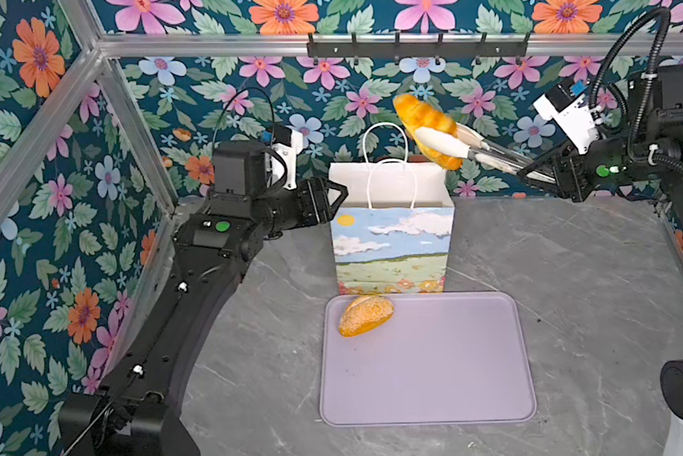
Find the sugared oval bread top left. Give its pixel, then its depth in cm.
(361, 315), 97.8 cm
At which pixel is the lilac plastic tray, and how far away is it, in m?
(431, 362), 0.986 m
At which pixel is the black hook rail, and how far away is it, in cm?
(397, 49), 93.9 cm
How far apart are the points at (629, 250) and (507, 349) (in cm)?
37.6
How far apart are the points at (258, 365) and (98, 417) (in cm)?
55.6
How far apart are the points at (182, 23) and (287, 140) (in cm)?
40.1
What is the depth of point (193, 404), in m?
0.93
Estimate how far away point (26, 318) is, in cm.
81.9
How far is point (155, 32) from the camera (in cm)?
94.4
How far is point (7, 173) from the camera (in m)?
0.73
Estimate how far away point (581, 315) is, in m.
1.04
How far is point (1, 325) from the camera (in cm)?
76.5
